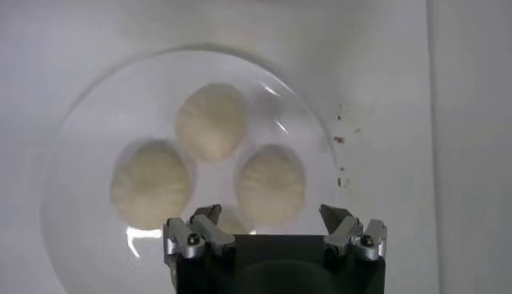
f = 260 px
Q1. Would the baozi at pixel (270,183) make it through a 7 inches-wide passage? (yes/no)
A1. yes

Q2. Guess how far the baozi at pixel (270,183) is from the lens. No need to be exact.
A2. The baozi at pixel (270,183) appears at a camera distance of 0.32 metres.

